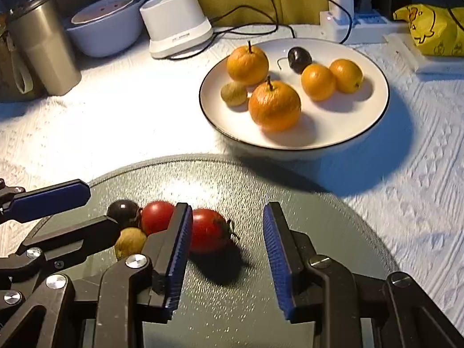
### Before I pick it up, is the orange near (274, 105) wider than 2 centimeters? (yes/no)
yes

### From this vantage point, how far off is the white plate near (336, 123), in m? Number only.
0.23

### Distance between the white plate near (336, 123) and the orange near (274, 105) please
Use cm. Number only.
6

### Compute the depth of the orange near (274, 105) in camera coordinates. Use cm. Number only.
21

